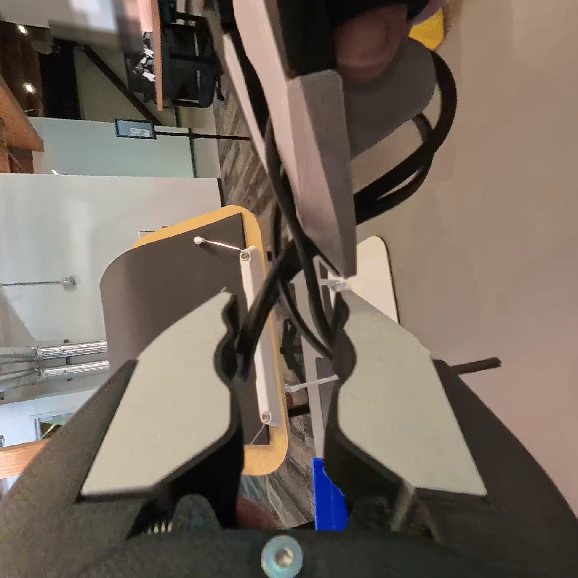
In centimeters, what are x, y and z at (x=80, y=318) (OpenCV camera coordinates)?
(-261.9, 39.5, 419.1)

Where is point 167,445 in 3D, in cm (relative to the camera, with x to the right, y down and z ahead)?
(-2.5, 3.2, 6.6)

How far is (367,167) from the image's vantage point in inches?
18.51

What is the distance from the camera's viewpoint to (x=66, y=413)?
3.458 meters

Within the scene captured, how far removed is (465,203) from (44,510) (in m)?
0.360

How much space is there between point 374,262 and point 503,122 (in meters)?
0.206

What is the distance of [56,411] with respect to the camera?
343.3 centimetres

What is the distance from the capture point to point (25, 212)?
420.5 centimetres

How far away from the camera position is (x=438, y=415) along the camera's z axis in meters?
0.073

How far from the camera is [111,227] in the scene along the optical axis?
450.9 centimetres

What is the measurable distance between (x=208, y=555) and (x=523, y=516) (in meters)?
0.052

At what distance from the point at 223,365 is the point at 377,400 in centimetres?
4.3

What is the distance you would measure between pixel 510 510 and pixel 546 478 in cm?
1.2

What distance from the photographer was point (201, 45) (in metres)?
2.620

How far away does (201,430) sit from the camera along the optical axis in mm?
69

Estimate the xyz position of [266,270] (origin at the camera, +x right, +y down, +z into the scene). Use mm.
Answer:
(-29, -21, 423)

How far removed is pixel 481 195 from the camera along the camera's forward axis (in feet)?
1.013
